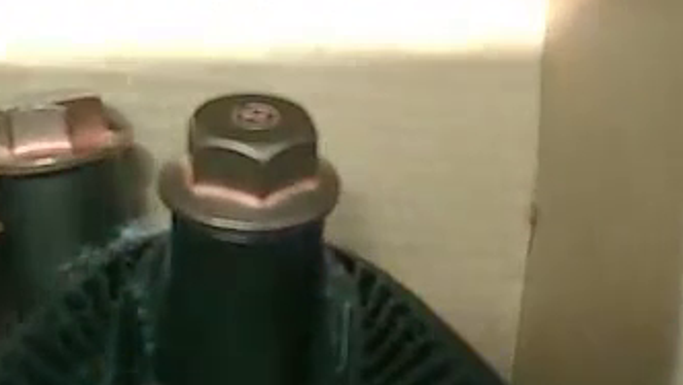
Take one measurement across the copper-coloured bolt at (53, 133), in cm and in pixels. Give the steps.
True size ~ 1.0 cm
Edge pixels: (48, 96), (59, 167)
Size in the image = sqrt((59 - 48)**2 + (167 - 96)**2) = 72 px
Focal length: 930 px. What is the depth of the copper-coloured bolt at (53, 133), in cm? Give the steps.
Distance = focal length * true size / size in the image = 930 * 1.0 / 72 = 12.9 cm
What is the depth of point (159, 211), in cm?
14.9
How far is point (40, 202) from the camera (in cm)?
13.0
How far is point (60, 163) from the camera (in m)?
0.13
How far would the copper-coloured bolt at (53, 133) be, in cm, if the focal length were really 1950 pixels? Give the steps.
Distance = focal length * true size / size in the image = 1950 * 1.0 / 72 = 27.1 cm
